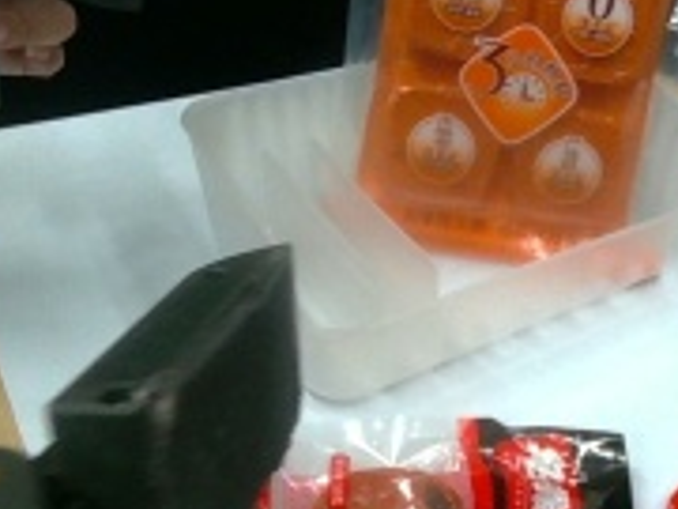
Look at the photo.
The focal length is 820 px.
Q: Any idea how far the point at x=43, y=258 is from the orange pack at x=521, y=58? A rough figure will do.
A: 270 mm.
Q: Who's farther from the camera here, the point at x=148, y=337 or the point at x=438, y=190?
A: The point at x=438, y=190.
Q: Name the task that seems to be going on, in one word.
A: Packing
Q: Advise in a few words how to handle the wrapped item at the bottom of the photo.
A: Grip it gently, without crushing.
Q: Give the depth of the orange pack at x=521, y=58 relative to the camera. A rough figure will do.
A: 412 mm.
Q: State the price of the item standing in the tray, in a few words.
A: Can't tell from the photo.
